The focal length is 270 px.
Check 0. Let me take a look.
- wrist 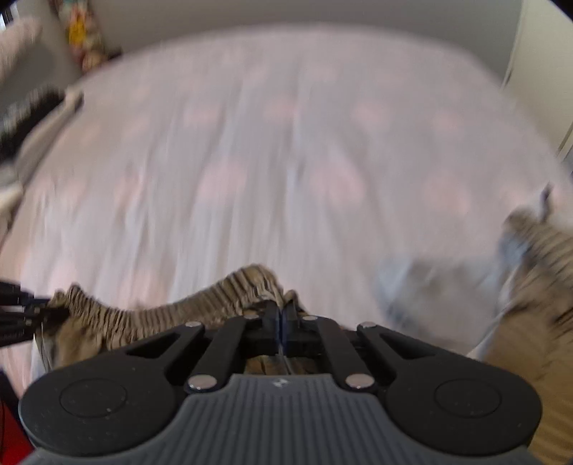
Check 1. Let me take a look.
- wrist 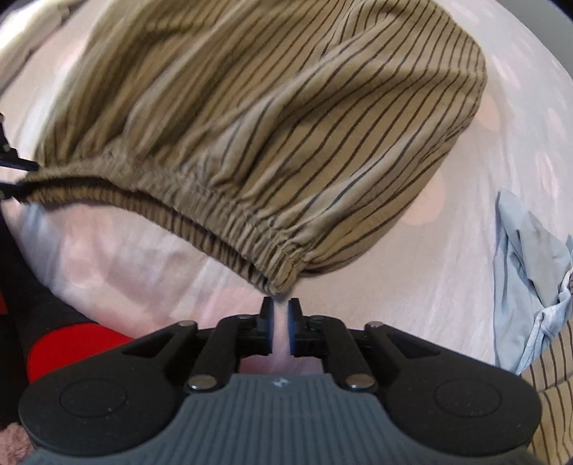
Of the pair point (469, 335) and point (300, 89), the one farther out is point (469, 335).
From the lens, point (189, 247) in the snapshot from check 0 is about 21.6 cm away.
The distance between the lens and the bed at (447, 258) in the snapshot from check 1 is 20.8 cm.
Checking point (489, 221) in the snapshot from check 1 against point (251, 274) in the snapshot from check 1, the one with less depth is point (251, 274) in the snapshot from check 1.
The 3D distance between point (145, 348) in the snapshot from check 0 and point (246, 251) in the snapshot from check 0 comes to 14.4 cm.
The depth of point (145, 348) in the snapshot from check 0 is 6.9 cm.
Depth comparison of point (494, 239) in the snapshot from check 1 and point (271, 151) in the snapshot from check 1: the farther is point (494, 239) in the snapshot from check 1.
